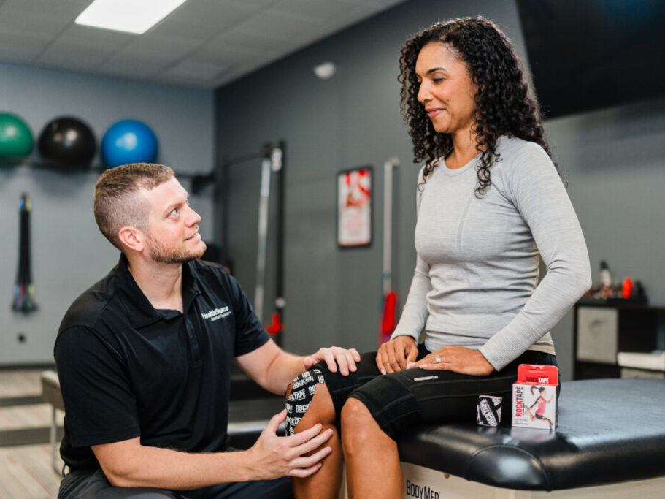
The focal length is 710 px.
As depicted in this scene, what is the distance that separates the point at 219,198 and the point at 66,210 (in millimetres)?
1370

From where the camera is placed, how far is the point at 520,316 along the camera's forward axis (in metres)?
1.26

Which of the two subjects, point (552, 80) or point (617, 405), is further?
point (552, 80)

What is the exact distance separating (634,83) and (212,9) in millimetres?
2734

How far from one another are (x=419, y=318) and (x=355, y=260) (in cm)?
331

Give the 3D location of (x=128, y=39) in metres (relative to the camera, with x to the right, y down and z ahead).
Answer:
(-1.51, -1.56, 5.30)

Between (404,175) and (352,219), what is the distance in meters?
0.60

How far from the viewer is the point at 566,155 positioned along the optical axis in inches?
140

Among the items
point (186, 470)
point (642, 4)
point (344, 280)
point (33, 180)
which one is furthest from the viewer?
point (33, 180)

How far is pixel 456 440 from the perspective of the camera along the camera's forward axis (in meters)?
1.16

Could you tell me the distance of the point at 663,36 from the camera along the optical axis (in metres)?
2.88

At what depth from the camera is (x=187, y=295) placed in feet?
4.97

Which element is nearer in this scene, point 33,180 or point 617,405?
point 617,405

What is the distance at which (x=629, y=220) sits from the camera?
3250 mm

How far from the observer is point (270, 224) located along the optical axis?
5.85m

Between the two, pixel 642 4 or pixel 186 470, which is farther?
pixel 642 4

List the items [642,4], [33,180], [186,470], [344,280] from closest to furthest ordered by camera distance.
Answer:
[186,470]
[642,4]
[344,280]
[33,180]

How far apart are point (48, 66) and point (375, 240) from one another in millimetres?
3362

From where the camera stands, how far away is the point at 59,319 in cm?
607

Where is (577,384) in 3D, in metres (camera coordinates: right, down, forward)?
(0.61, 0.33, 1.75)

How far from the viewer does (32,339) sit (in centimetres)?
594

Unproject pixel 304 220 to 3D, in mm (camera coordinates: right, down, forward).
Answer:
(-213, -224, 5464)

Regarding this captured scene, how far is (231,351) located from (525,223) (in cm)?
70
